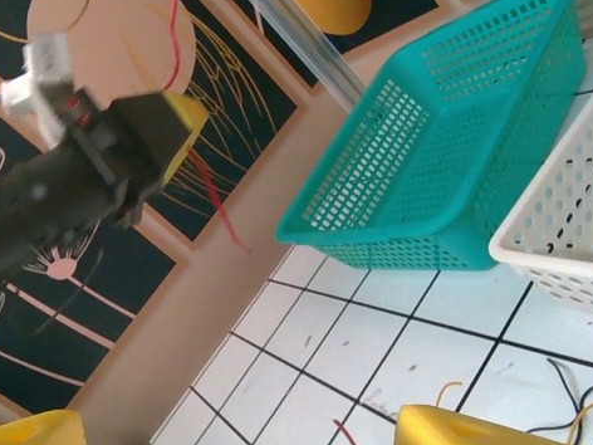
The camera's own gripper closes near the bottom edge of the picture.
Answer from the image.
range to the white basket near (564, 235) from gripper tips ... 393 mm
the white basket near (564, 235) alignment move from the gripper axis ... right by 259 mm and down by 89 mm
